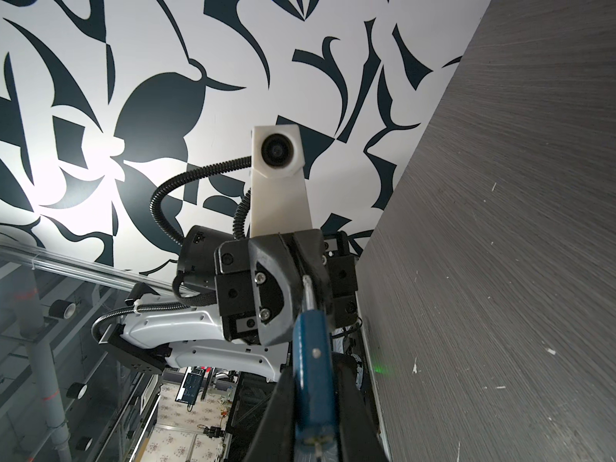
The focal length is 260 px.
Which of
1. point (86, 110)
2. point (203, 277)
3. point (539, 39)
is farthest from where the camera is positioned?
point (86, 110)

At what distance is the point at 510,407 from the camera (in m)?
0.222

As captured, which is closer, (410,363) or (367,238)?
(410,363)

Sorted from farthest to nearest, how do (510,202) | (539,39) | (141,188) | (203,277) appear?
(141,188) → (539,39) → (510,202) → (203,277)

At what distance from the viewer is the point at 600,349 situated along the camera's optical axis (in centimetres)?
17.5

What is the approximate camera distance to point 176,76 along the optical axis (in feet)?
1.742

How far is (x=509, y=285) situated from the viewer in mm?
255

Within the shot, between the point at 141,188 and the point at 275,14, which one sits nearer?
the point at 275,14

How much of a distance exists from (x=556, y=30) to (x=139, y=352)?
2.185 ft

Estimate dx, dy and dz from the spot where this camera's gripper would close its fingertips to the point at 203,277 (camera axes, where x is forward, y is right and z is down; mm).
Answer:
(157, -101, -10)

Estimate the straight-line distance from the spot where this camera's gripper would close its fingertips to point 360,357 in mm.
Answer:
440

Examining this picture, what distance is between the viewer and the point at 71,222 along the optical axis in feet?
2.275

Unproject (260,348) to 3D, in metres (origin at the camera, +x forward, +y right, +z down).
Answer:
(0.432, -0.078, 0.184)

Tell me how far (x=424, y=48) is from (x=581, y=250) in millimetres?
462

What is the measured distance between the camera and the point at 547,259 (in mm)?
227

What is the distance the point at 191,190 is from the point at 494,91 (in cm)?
62.6

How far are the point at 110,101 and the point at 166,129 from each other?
0.113 m

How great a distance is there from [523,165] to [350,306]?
25.3 cm

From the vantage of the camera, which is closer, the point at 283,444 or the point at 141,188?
the point at 283,444

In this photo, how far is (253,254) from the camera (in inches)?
6.52

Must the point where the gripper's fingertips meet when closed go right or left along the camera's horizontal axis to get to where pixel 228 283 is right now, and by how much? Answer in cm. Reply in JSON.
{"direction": "left", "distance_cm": 5.8}

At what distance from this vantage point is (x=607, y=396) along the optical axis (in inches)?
6.48

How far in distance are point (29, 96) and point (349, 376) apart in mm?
804

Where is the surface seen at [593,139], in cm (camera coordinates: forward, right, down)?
(21.8, 24.9, -7.4)

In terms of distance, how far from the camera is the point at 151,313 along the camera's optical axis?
1.230ft

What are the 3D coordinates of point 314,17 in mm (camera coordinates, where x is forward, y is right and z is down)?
(487, 14, -372)

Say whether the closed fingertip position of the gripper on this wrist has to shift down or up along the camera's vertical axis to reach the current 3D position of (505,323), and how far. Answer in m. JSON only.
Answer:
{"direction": "down", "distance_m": 0.034}
